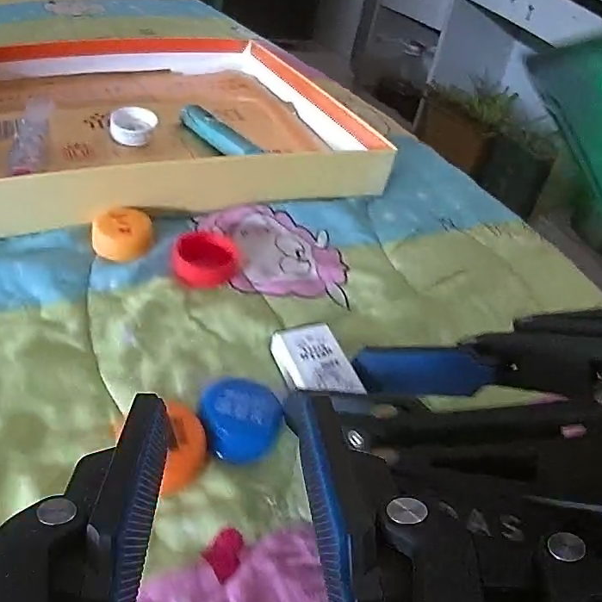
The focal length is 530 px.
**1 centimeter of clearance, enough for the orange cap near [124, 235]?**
No

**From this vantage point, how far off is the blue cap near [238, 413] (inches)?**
6.9 inches

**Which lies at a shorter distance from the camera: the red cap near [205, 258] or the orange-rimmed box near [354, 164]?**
The red cap

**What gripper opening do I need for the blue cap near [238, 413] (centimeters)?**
2.8 centimeters

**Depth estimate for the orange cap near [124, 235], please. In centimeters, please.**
24.3 centimeters

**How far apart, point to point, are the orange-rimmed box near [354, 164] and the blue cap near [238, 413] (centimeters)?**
18.6 centimeters

